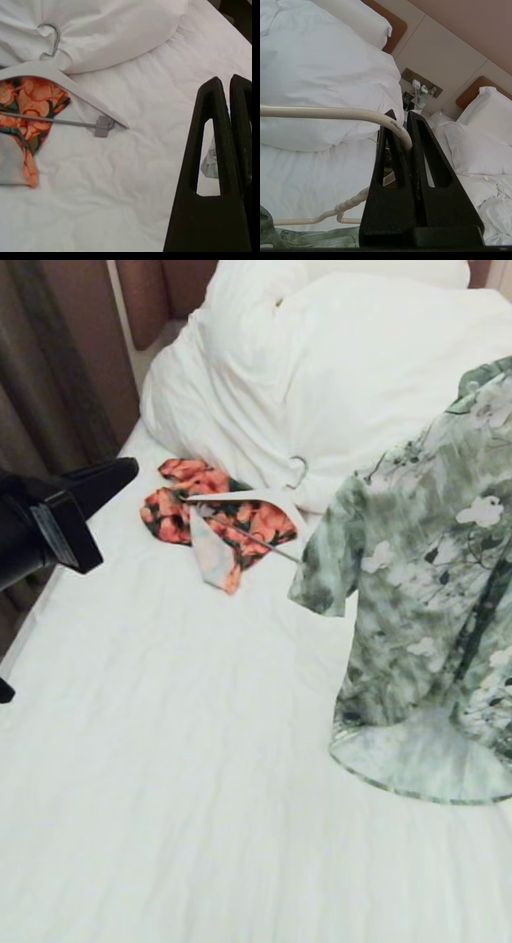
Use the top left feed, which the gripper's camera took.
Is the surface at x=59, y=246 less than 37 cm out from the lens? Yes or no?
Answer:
no
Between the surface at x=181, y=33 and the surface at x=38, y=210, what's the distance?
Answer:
Approximately 0.667 m.
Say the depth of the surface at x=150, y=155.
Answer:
Looks like 0.802 m.
